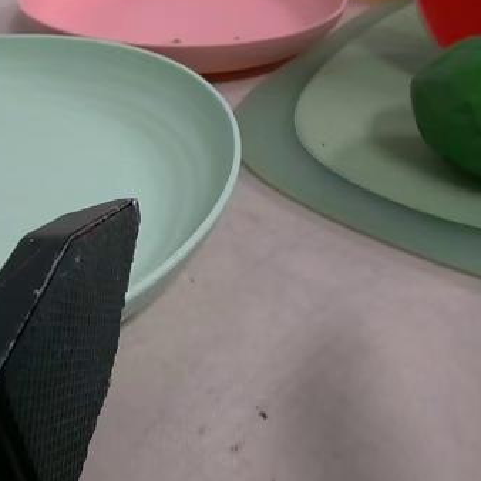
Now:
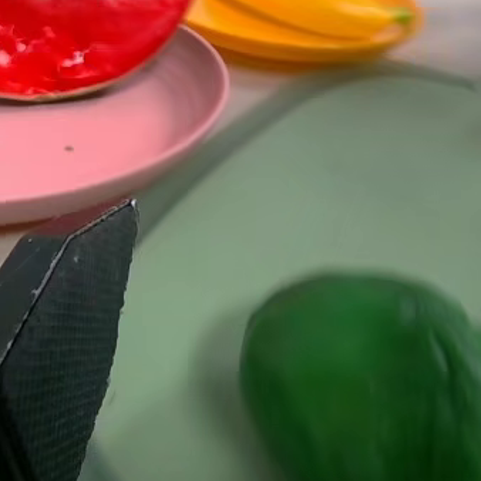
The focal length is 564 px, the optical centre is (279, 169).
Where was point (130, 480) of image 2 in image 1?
[344, 180]
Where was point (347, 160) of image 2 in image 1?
hidden
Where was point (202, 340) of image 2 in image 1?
[366, 125]
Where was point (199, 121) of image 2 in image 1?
[326, 17]
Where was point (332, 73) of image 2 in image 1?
out of view
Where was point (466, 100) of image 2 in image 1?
out of view
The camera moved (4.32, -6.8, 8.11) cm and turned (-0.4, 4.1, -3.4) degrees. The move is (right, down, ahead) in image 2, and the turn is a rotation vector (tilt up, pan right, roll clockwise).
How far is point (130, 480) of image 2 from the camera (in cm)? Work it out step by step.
Match in image 1: (344, 180)
Lens distortion: too large to triangulate
Depth ~ 12.8 cm
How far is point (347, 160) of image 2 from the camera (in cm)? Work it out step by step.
Match in image 1: hidden, so can't triangulate
Depth ~ 25.2 cm
